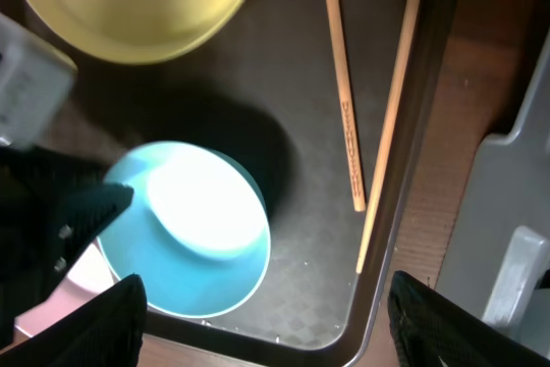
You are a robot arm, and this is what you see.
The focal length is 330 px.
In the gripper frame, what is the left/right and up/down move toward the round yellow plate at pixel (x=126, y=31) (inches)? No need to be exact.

4 in left; 3 in up

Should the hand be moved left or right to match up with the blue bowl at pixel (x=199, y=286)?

Left

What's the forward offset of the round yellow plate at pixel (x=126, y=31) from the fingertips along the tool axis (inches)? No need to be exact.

7 in

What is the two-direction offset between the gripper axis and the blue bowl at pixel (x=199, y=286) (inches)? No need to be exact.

2 in left; 4 in down

